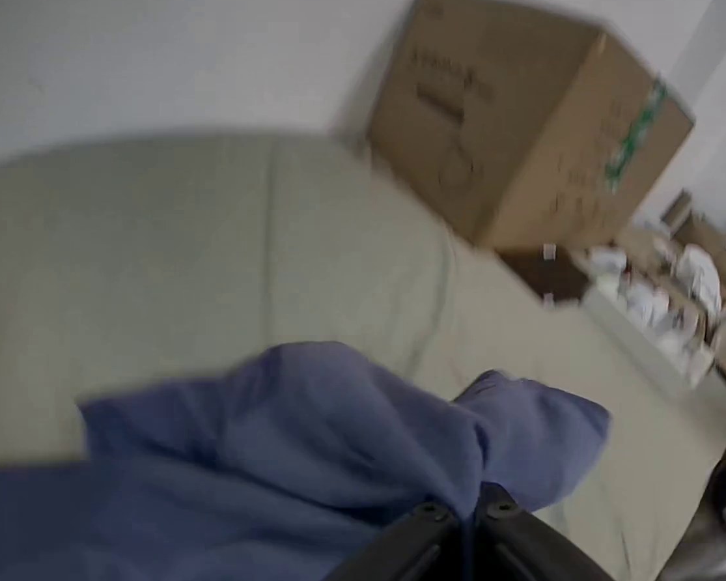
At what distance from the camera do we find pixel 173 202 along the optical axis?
58.2 cm

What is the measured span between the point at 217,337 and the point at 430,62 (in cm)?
76.2

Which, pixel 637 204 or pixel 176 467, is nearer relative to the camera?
pixel 176 467

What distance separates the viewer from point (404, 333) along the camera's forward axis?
46.3 cm

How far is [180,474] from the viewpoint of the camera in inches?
10.00

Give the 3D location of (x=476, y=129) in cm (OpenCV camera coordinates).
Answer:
(20.4, -32.1, 66.2)

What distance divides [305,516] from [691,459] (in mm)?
587

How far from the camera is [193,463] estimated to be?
269 mm

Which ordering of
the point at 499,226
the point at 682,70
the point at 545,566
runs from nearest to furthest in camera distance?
the point at 545,566 → the point at 499,226 → the point at 682,70

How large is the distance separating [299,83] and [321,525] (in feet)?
3.232

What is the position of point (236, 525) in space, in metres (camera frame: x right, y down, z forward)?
(-0.103, 0.164, 0.230)

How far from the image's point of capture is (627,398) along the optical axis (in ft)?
1.515

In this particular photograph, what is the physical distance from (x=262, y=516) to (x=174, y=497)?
0.075 m

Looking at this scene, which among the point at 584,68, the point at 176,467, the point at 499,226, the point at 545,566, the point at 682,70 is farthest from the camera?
the point at 682,70

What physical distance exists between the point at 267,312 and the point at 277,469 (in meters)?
0.223

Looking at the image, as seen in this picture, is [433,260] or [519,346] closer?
[519,346]

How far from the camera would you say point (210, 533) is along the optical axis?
0.223m

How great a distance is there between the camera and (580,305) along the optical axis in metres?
0.642

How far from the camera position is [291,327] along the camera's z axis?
0.430 metres

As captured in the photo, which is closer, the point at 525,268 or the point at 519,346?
the point at 519,346

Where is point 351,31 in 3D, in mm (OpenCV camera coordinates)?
(-74, -678, 843)

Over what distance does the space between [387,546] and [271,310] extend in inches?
15.47

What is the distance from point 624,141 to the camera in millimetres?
592
